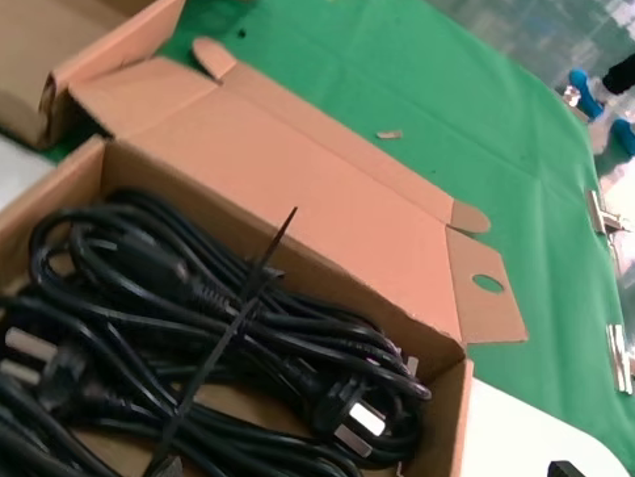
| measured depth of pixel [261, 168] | 0.353m. |
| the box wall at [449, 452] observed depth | 0.260m. |
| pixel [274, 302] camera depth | 0.288m. |
